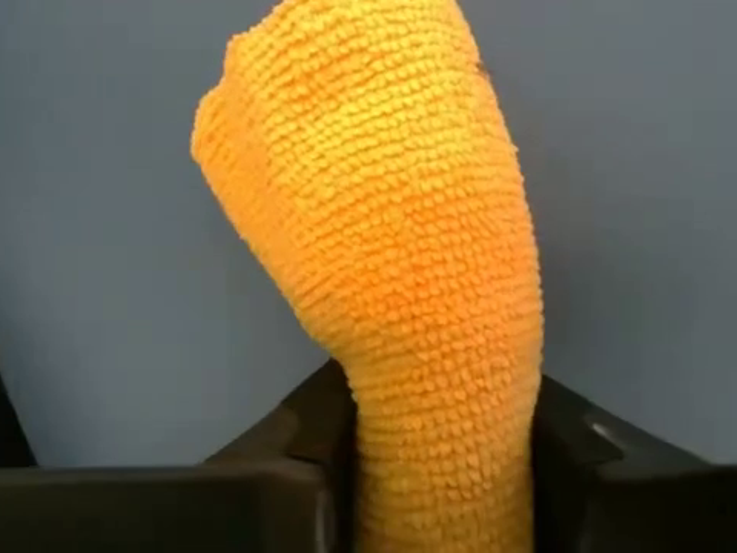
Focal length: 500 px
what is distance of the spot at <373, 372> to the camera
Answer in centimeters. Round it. About 7cm.
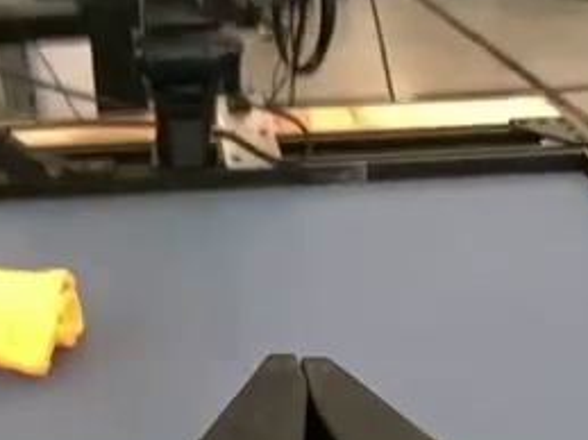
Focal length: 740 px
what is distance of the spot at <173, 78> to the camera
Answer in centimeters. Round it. About 63cm.
